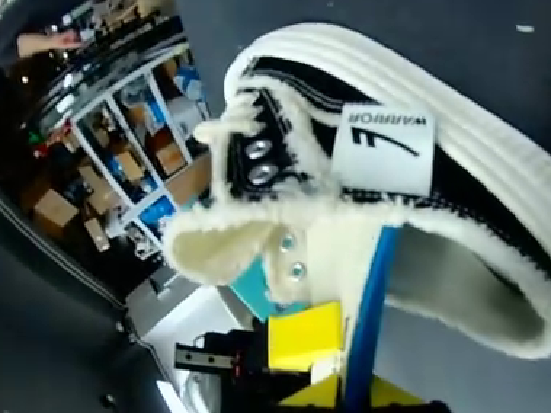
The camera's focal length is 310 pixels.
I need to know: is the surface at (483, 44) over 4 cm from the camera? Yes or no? Yes.
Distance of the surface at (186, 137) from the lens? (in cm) About 291 cm.
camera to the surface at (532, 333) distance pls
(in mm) About 76 mm.
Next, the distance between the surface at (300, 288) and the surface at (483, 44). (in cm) About 15 cm.
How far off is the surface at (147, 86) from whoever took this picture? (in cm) About 260 cm.
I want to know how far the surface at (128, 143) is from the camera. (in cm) About 287 cm.
